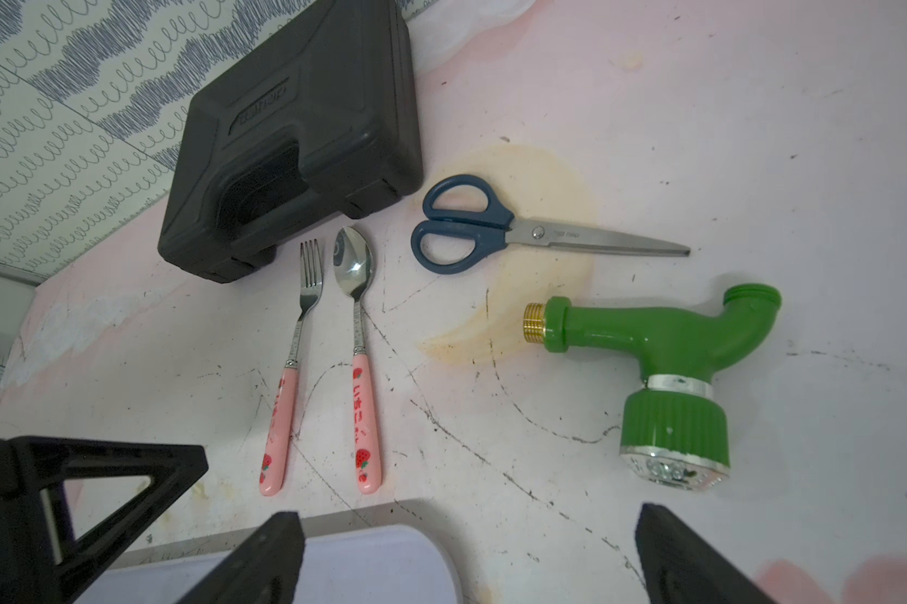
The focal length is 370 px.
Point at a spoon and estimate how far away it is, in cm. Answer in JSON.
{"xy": [352, 254], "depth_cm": 27.2}
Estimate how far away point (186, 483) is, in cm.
20.3
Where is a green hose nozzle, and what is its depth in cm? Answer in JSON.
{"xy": [682, 343], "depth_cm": 15.5}
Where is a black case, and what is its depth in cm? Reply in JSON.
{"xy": [301, 132], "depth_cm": 26.2}
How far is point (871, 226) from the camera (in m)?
0.158
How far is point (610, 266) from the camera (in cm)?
20.2
